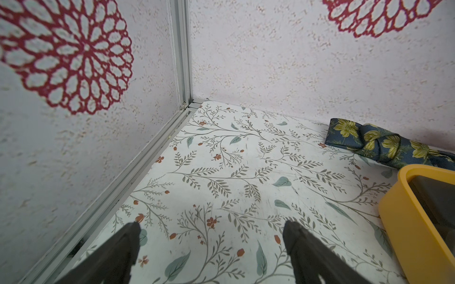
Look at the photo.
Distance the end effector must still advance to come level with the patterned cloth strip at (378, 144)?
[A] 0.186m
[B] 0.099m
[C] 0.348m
[A]
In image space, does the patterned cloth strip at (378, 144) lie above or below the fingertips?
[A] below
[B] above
[B]
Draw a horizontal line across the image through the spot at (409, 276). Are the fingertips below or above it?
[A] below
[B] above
[B]
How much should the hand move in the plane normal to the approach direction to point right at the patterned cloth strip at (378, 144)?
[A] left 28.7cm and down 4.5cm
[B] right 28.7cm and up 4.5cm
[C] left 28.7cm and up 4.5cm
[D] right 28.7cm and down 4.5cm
[D]
